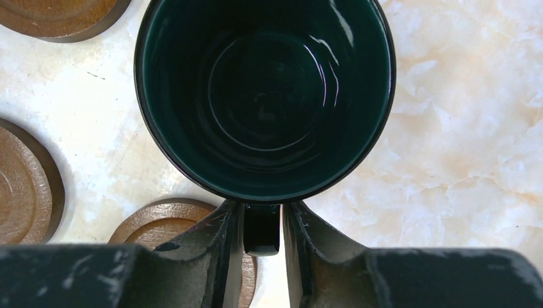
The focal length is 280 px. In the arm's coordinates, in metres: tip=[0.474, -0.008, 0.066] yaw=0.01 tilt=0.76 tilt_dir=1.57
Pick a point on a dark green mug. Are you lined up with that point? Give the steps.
Dark green mug: pixel (266, 73)
Where the gripper would land if lowered vertically: (264, 194)
Offset right in the image: about 0.001 m
Offset up in the image: about 0.064 m
Image right, in the arm's axes = (cos(yaw), sin(yaw)) = (cos(0.01), sin(0.01)) = (1.000, 0.010)
Image up, in the arm's axes = (-sin(yaw), cos(yaw)) = (-0.010, 1.000)
Move = offset right * image right + offset up * image up = 0.001 * (1.000, 0.010) + 0.064 * (-0.010, 1.000) = (0.000, 0.064) m
New position = tip + move = (0.474, -0.008) + (0.000, 0.064) = (0.474, 0.056) m
Distance to move = sqrt(0.000^2 + 0.064^2) = 0.064 m
Lined up (within 0.02 m)? 0.064 >= 0.02, so no
